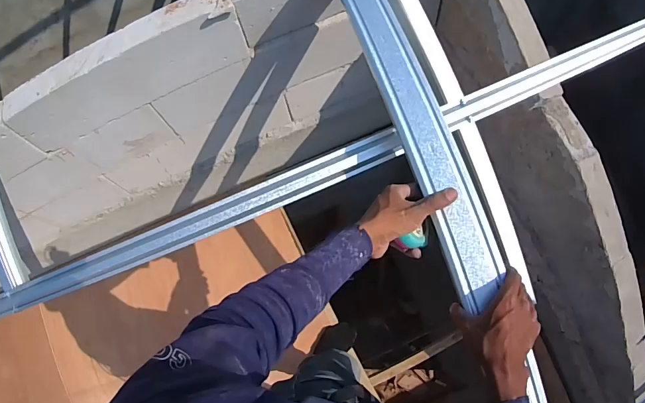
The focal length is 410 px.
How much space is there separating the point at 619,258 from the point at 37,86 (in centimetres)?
144.0

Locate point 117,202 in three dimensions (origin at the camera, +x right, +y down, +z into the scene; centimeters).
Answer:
(-69.6, 2.1, 126.0)

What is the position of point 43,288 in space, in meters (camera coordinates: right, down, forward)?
(-0.558, 0.193, 0.668)

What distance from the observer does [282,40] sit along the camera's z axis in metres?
0.938

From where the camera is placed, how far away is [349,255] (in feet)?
1.640

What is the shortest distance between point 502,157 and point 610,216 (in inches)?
16.77

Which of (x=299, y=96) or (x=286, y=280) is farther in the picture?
(x=299, y=96)

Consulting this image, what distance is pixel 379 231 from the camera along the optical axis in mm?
518

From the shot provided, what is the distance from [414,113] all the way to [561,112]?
0.496m

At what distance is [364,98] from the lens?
4.260 ft

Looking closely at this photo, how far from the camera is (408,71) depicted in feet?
2.019

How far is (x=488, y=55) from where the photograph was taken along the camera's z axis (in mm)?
957

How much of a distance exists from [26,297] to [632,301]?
1423 mm

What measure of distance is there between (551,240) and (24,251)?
188.7 cm

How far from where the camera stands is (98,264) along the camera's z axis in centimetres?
67.3

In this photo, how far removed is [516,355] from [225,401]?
38.4 centimetres

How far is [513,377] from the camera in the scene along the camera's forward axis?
42.9 centimetres

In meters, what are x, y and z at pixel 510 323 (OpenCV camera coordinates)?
(0.236, 0.162, 0.463)

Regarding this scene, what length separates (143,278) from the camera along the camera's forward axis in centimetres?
148.7
